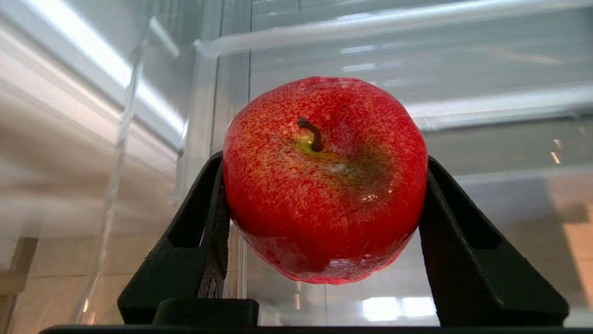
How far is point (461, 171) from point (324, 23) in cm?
23.9

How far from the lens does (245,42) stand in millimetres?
366

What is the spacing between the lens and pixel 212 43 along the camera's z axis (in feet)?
1.178

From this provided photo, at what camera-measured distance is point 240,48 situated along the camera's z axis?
36.7 cm

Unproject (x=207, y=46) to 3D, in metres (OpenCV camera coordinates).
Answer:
(-0.108, -0.148, 0.359)

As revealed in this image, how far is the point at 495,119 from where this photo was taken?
34.5 cm

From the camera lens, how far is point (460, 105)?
33.4 centimetres

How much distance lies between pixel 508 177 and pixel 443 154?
74mm

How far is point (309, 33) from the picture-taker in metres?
0.367

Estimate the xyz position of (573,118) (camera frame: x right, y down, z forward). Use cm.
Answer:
(31.4, -5.7, 33.4)

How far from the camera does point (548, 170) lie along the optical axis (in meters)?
0.326

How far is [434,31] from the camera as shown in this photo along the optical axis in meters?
0.344
